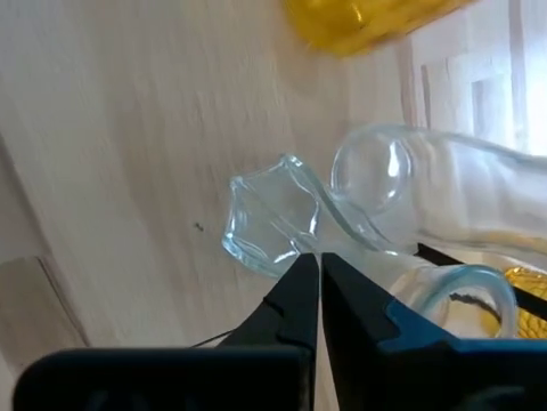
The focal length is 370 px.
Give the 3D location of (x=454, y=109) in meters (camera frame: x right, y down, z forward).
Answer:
(0.140, -0.075, 0.282)

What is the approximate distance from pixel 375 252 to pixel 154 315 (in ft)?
0.425

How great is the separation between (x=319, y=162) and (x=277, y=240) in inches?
1.91

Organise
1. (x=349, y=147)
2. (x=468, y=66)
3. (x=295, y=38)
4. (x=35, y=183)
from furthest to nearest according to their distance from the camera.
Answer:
1. (x=468, y=66)
2. (x=349, y=147)
3. (x=295, y=38)
4. (x=35, y=183)

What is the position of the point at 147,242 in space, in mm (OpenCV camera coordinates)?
(-61, 18, 181)

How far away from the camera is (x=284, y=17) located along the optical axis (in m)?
0.182

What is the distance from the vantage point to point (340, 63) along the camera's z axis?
19.7cm

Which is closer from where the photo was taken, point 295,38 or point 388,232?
point 295,38

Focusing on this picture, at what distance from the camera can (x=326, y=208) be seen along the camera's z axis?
0.209 m

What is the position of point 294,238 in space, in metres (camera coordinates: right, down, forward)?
(0.012, 0.018, 0.205)

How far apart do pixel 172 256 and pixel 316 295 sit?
0.409 feet

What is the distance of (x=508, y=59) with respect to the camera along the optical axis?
290mm

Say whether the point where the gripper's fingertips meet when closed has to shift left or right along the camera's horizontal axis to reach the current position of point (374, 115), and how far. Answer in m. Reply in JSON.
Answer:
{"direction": "right", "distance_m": 0.044}

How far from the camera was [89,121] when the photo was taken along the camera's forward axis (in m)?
0.163

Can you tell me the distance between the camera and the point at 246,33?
0.178 metres

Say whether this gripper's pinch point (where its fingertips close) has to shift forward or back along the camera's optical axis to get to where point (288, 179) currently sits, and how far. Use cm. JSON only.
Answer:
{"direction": "forward", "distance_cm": 9.0}

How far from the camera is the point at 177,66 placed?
0.171 meters

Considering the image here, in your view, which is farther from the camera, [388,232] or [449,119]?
[449,119]

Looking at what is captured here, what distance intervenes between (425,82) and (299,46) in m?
0.128

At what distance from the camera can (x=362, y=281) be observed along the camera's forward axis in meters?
0.083

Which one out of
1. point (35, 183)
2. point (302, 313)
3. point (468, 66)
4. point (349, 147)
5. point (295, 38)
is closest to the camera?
point (302, 313)

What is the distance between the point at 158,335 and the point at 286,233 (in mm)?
85

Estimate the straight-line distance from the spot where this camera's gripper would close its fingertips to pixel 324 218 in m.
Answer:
0.102

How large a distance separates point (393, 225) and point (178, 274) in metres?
0.127

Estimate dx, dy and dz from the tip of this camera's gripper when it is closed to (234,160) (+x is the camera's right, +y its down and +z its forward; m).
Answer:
(-0.034, -0.042, 0.079)

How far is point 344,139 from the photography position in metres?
0.206

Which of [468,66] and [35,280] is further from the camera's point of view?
[468,66]
